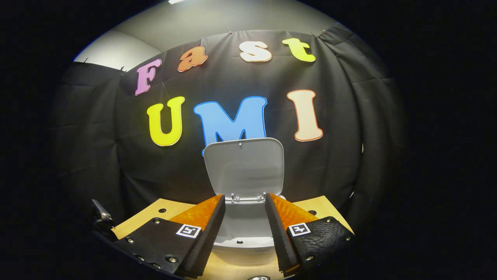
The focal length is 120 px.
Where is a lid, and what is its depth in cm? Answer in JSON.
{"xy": [244, 160], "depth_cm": 27.8}
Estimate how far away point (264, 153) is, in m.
0.273
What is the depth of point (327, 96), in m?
0.523
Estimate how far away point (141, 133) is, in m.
0.577
